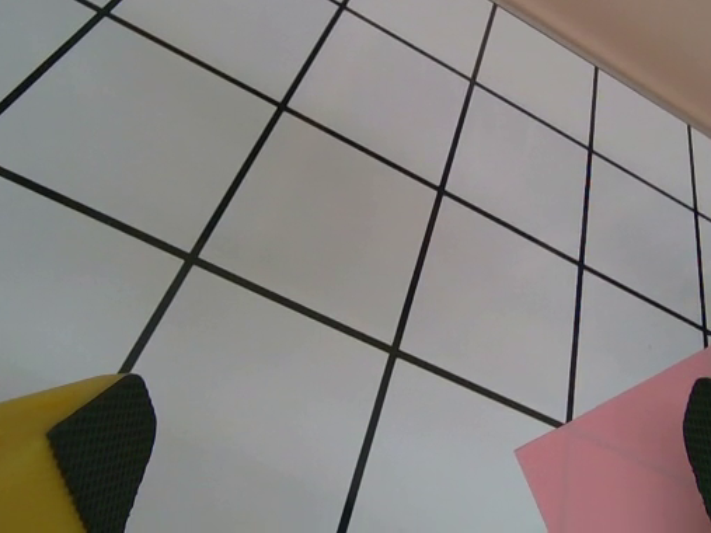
[INFO] fingertips to the pink paper at (607, 473): 22.9 centimetres
